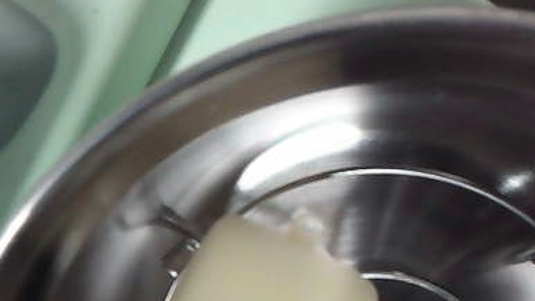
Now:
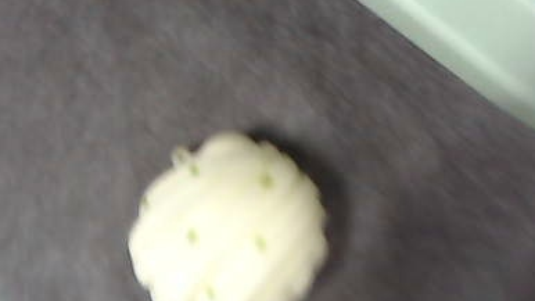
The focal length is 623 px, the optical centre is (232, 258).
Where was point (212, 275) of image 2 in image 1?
out of view
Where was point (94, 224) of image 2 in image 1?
out of view
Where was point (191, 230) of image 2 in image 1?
out of view
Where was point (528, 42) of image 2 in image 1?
out of view
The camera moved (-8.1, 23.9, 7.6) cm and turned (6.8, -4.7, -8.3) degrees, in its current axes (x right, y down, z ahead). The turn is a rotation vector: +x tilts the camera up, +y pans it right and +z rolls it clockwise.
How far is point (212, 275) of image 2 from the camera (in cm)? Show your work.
Match in image 1: out of view, so can't triangulate
Estimated depth ≈ 16.8 cm
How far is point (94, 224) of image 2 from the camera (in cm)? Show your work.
Match in image 1: out of view, so can't triangulate
Estimated depth ≈ 20.5 cm
